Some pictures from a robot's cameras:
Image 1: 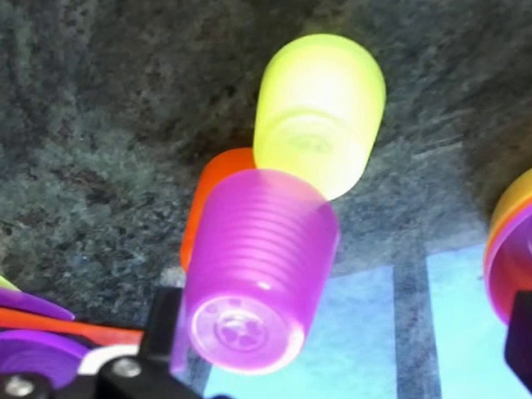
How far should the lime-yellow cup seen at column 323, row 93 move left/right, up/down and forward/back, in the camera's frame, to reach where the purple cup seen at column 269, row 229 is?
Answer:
Left: 1.1 inches, down: 2.7 inches, back: 1.0 inches
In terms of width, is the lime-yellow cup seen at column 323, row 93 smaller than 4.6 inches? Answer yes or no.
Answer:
Yes
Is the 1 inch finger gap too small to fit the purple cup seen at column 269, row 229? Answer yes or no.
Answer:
Yes
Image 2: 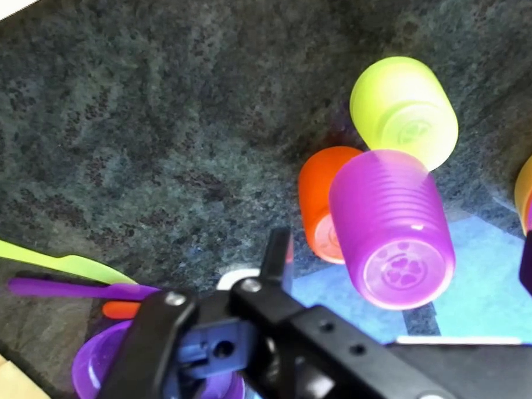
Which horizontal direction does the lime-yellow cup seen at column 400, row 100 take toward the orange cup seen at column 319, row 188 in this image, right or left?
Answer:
Left
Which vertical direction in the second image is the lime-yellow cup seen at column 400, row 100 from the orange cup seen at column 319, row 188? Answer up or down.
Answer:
Up
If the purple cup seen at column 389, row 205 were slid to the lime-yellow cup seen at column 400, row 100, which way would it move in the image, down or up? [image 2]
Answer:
Up
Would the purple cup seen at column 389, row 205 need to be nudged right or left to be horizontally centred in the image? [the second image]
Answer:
Left
